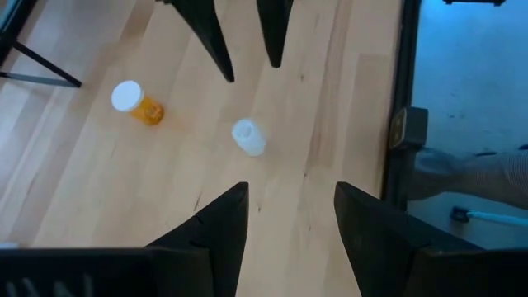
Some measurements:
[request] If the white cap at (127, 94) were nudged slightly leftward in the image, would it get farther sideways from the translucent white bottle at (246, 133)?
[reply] yes
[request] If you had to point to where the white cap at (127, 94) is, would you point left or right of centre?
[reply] left
